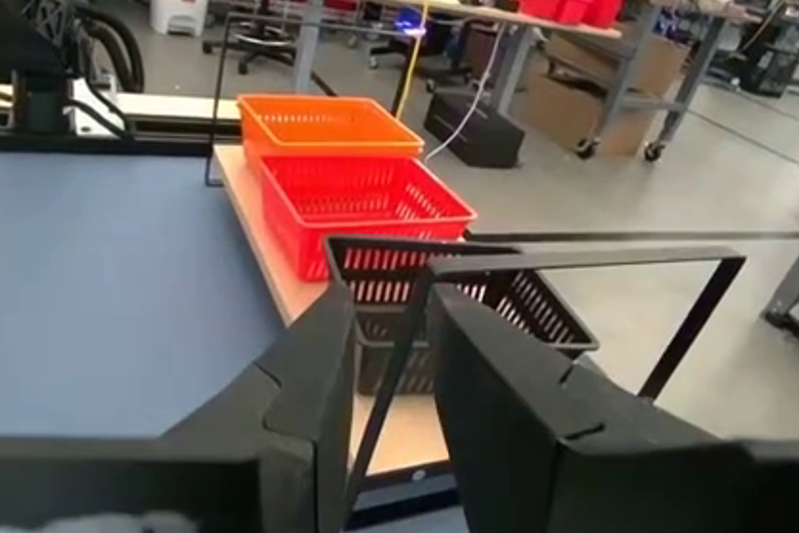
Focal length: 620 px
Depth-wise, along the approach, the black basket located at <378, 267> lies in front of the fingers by 11.7 inches.
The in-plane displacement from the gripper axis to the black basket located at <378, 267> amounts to 1.0 inches right and 5.6 inches down.
